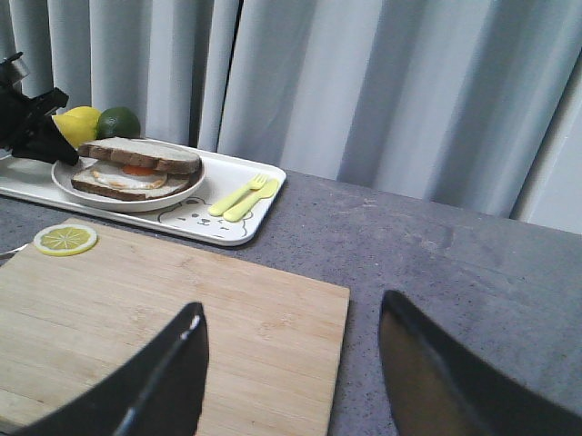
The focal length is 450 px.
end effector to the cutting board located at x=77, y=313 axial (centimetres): 22
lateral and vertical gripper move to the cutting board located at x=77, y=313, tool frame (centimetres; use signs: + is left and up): [+18, -15]
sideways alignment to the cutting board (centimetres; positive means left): +18
